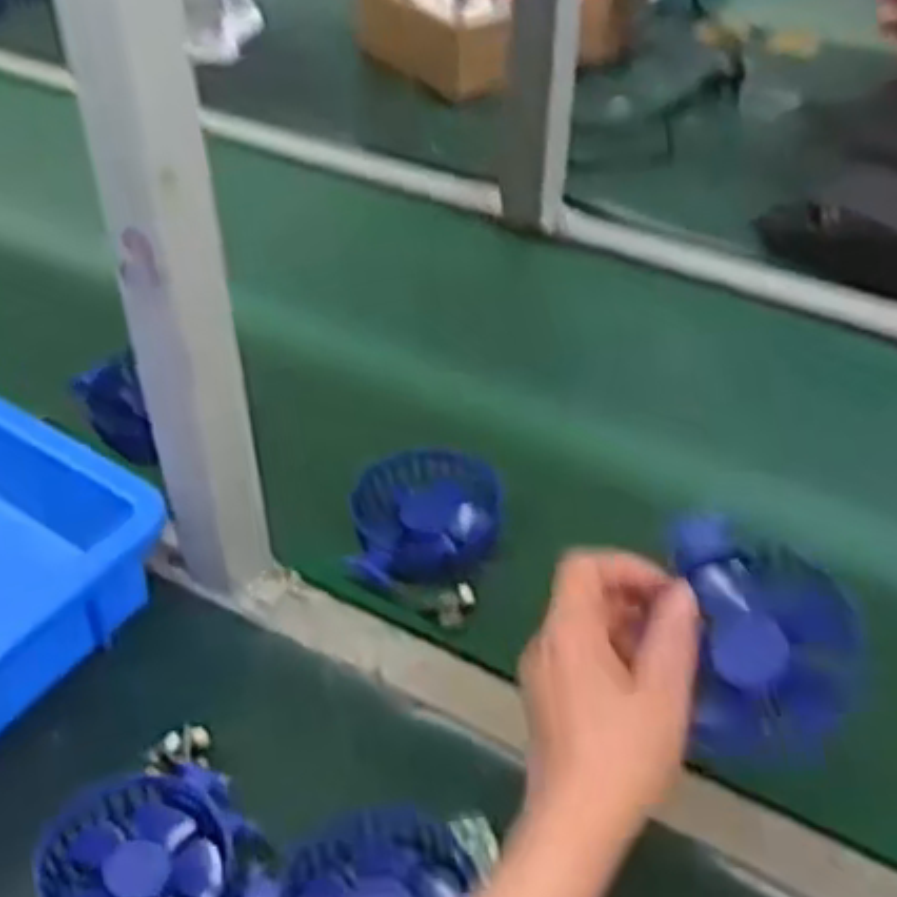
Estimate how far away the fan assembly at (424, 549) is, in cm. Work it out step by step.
Edge pixels: (440, 448), (440, 626)
Actual size ≈ 10.7 cm
Size in pixels = 626 - 448 = 178 px
Focal length ≈ 1270 px
Distance from the camera = focal length · actual size / size in pixels = 1270 · 10.7 / 178 = 76.3 cm
